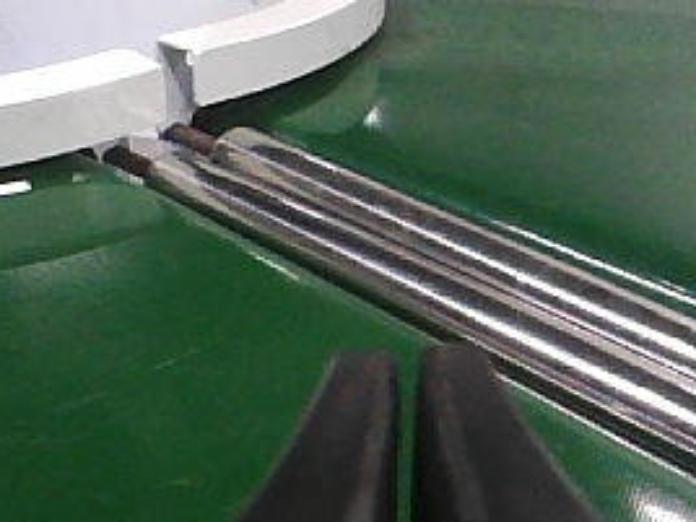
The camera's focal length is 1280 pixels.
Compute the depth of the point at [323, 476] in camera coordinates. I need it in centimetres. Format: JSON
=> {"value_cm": 9.9}
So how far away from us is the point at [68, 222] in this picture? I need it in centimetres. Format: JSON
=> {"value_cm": 58.1}
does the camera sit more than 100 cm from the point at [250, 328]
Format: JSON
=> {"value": false}
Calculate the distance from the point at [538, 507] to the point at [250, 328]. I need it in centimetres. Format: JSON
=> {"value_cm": 41.0}
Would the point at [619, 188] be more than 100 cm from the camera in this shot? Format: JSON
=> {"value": false}
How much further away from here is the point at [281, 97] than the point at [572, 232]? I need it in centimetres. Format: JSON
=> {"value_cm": 16.0}
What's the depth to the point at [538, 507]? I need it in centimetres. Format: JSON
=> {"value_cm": 9.3}
